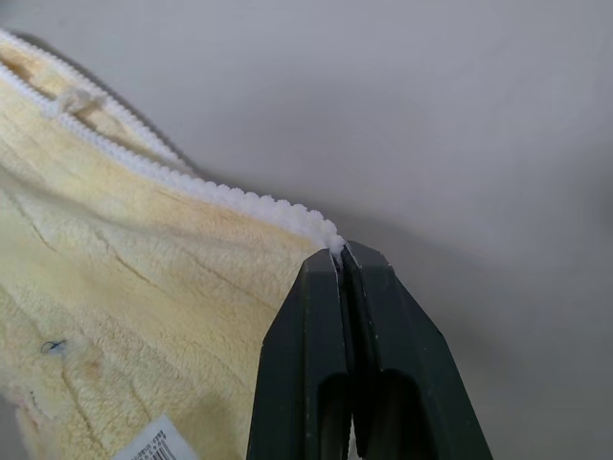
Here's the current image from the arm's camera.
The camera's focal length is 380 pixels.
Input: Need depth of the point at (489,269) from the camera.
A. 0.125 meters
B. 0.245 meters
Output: A
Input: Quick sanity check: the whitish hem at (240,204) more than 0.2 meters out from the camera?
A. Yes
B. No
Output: B
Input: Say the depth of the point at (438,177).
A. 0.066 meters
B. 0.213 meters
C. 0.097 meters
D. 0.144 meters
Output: D
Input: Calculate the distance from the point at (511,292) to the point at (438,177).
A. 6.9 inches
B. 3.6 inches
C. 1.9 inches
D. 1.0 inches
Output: C
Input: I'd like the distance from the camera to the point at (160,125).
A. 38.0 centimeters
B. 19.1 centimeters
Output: B
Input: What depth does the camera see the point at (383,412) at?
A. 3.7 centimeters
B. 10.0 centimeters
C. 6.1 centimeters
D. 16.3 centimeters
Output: C
